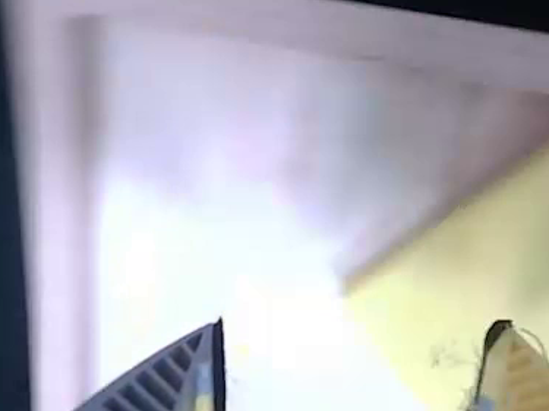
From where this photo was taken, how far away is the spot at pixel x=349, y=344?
15.3 centimeters
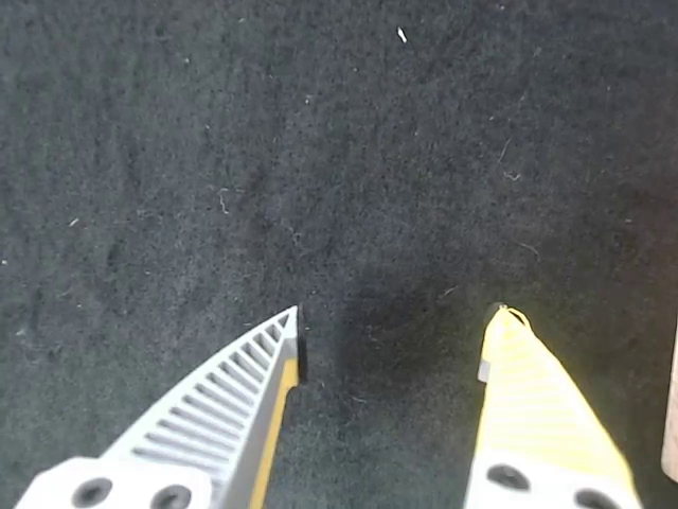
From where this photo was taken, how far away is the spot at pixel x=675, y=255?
13.0 centimeters
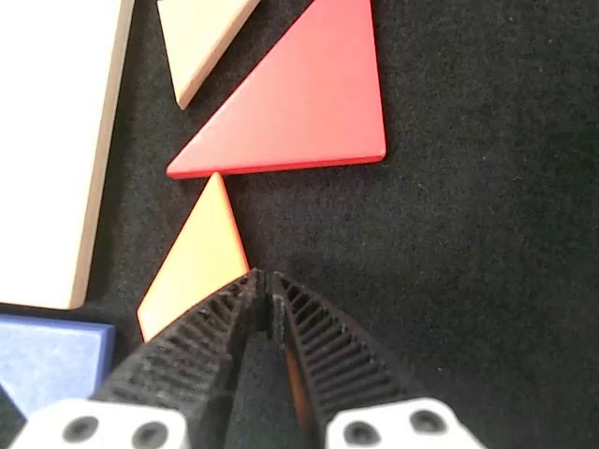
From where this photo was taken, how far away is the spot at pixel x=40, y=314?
13.0 centimeters
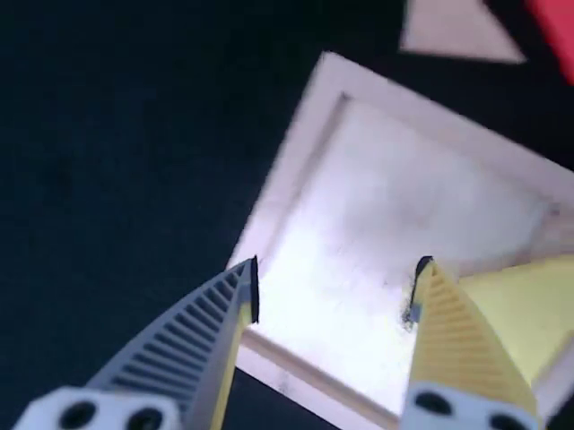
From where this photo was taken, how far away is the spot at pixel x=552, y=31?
11.9 centimeters
